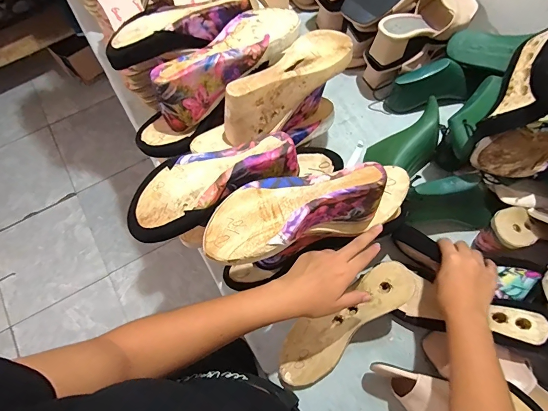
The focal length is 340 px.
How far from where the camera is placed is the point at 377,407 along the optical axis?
0.499m

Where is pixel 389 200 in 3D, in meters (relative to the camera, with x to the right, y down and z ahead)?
(0.163, -0.007, 0.479)

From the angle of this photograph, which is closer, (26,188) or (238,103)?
(238,103)

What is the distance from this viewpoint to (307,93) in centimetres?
49.0

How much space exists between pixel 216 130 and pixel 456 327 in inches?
16.58

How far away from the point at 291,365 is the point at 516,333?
12.16 inches

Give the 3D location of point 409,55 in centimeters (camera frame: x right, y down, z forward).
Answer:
(25.2, -27.9, 64.1)

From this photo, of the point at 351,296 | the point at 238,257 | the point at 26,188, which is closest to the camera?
the point at 238,257

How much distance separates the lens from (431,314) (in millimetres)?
515

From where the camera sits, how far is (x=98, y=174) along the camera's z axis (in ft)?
5.101

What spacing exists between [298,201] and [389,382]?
0.332 metres

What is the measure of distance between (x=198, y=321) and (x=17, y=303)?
1420 mm

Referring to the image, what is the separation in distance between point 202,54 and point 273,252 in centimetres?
29.2

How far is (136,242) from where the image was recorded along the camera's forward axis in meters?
1.419

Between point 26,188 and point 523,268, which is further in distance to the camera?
point 26,188

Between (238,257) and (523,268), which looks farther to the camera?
(523,268)

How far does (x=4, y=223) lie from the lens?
4.934 ft

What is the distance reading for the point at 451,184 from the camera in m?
0.519

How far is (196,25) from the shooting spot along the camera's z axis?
0.499 m

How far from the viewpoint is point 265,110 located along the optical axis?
1.584 feet

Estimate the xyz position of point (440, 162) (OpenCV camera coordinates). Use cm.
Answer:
(29.6, -7.6, 60.8)

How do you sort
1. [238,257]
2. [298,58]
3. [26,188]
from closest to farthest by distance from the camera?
[238,257] → [298,58] → [26,188]

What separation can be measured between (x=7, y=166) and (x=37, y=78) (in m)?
0.508
